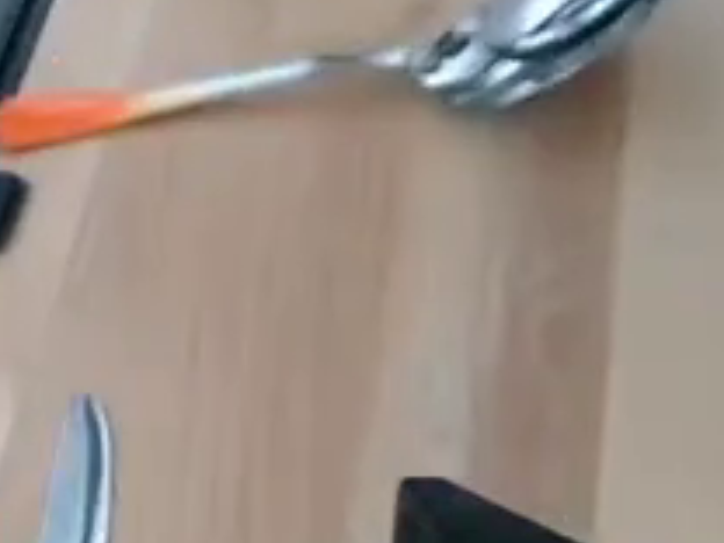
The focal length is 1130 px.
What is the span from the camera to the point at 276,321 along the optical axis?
0.265m

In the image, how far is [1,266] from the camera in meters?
0.310

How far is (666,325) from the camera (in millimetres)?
234

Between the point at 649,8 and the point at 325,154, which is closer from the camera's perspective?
the point at 649,8

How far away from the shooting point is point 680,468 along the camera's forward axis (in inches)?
8.54

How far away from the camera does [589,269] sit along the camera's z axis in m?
0.246

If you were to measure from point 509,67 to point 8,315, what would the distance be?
0.464 ft

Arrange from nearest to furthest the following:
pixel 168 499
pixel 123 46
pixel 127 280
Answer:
pixel 168 499, pixel 127 280, pixel 123 46

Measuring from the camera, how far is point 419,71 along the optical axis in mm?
285

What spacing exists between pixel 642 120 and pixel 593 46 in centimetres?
1.9

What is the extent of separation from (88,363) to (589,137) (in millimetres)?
126

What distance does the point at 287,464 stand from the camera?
243 millimetres

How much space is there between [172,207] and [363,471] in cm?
9.9

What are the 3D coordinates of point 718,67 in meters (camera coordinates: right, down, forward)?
(0.071, -0.042, 0.264)

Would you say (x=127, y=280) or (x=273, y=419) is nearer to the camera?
(x=273, y=419)

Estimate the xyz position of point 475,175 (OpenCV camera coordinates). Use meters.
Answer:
(0.023, -0.021, 0.270)

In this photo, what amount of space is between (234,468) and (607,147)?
105mm

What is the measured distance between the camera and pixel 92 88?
33.9 centimetres

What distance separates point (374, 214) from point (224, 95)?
0.068 m

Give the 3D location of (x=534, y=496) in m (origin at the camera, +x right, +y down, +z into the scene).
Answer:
(0.030, 0.042, 0.222)

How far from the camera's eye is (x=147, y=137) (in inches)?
12.54

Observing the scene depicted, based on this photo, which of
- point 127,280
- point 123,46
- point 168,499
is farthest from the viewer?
point 123,46

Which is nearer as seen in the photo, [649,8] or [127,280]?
[649,8]
